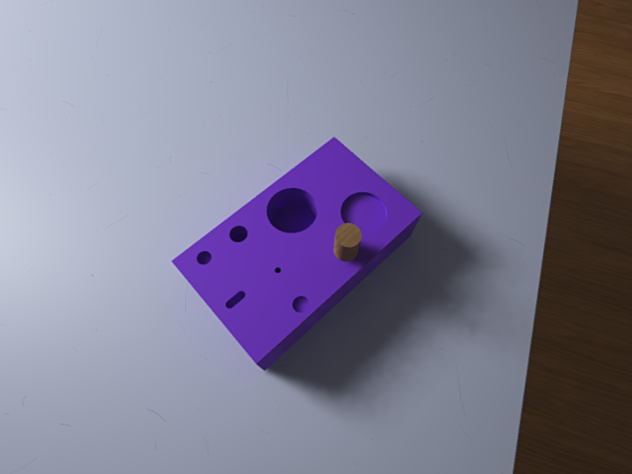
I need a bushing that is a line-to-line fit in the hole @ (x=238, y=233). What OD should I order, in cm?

1.8

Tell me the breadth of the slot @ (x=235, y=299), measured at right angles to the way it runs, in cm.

0.8

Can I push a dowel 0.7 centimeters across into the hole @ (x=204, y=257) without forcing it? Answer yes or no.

Yes

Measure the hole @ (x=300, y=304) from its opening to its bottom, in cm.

0.5

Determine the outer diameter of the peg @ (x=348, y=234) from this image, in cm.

2.4

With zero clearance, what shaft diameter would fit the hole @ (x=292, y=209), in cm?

5.3

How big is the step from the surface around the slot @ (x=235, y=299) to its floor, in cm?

0.6

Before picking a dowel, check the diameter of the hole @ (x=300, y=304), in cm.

1.6

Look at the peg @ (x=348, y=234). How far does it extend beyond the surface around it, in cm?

3.7

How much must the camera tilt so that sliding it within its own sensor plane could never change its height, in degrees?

24

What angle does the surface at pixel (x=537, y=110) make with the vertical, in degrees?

90

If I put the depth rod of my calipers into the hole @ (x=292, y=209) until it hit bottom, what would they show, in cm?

3.6

